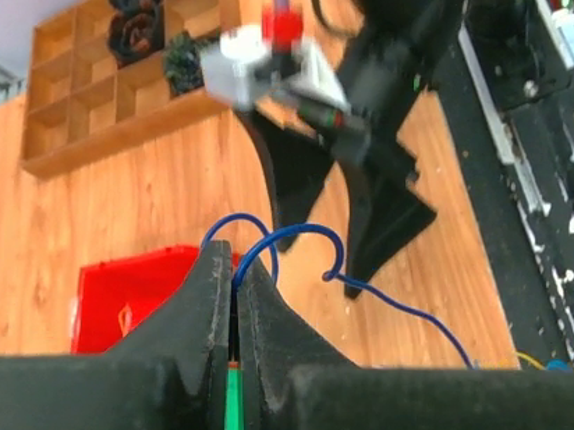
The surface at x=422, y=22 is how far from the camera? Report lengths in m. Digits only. 0.359
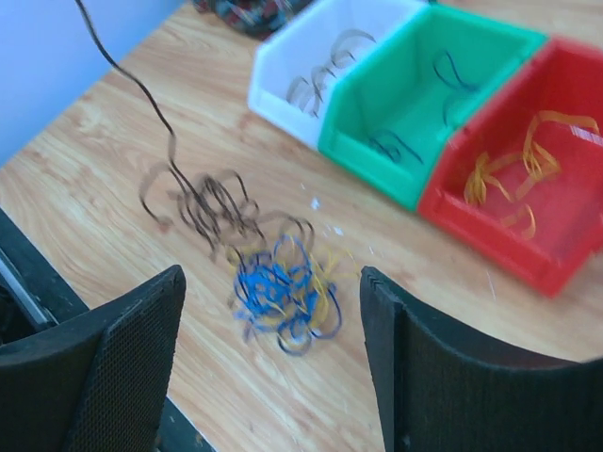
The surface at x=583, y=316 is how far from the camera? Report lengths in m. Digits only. 0.301
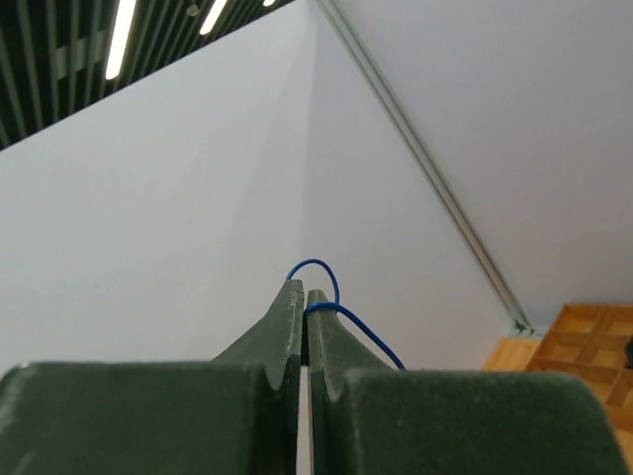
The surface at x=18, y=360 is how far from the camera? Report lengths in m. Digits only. 0.581
